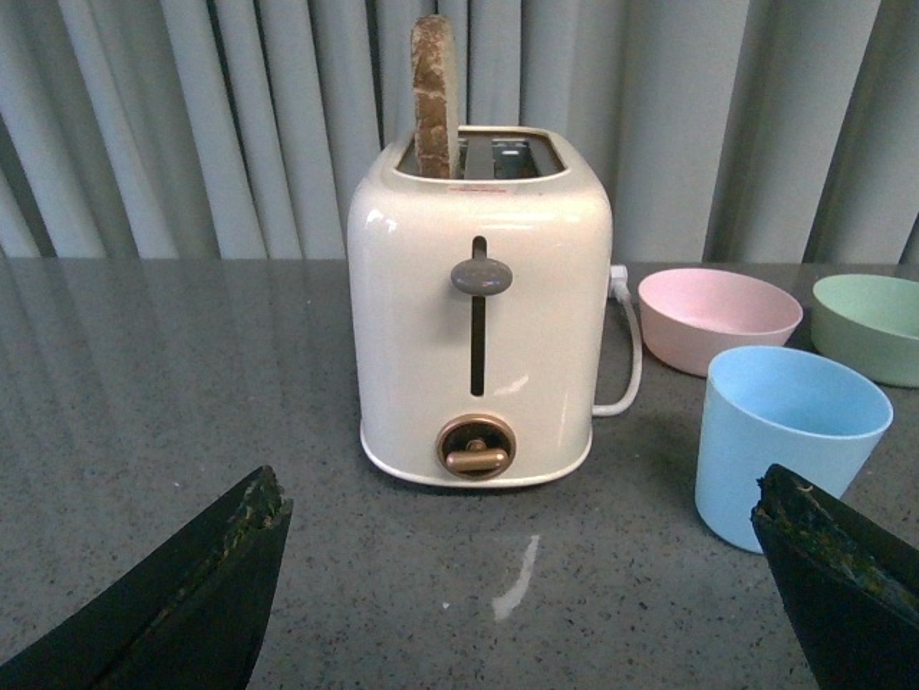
Query: To centre the blue cup in a zoomed-in view, which direction should the image itself be dragged, left or right?
Result: left
Query: Is the pixel column number of the blue cup higher than that of the image's centre column?
Result: yes
